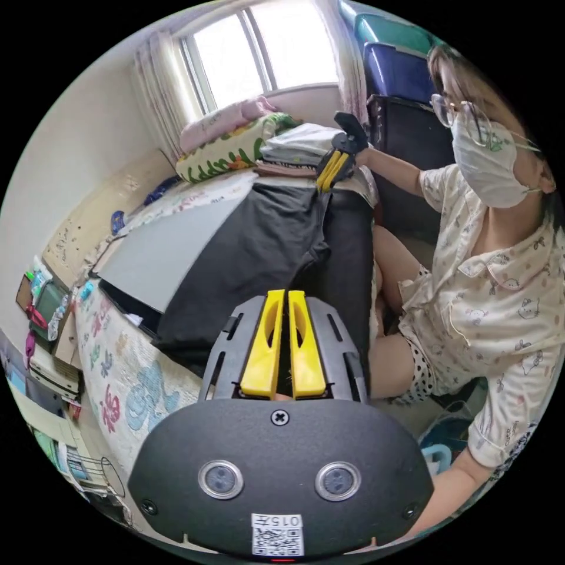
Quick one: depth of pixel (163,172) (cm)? 290.4 cm.
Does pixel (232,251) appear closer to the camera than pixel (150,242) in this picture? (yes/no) Yes.
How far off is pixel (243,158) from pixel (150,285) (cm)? 187.0 cm.
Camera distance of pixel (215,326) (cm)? 51.8 cm.
